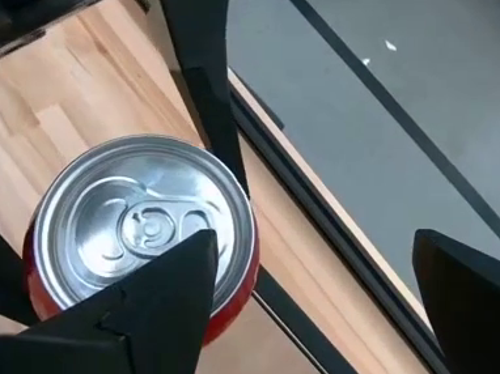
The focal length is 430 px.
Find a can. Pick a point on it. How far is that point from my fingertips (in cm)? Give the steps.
Where the fingertips would meet: at (320, 245), depth ≈ 10.9 cm
Can: at (147, 190), depth ≈ 11.7 cm
Forward = object depth - fingertip depth = 11.7 - 10.9 = 0.8 cm
Right of the fingertips ≈ -4.7 cm
Down from the fingertips ≈ -1.4 cm
Total distance = √(forward² + right² + down²) = √(0.8² + (-4.7)² + (-1.4)²) = 5.0 cm
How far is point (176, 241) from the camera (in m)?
0.113
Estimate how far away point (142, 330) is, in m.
0.063
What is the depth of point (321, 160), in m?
1.474
